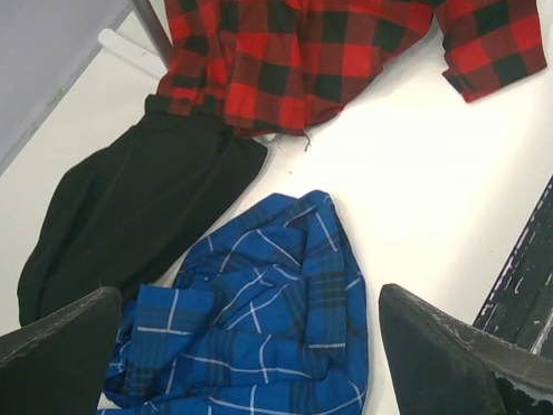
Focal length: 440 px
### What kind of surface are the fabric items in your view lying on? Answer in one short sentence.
They are lying on a smooth white surface.

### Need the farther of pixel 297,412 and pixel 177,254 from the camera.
Pixel 177,254 is further.

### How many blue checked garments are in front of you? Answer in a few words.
Just one.

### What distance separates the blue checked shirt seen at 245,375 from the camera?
Maybe 47.3 cm.

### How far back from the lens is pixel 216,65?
About 62.2 cm.

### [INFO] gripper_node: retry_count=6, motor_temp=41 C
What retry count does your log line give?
The log line gives a retry count of 6.

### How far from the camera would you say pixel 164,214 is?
Pixel 164,214 sits about 54.4 cm away.

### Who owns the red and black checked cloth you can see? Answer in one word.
Unknown

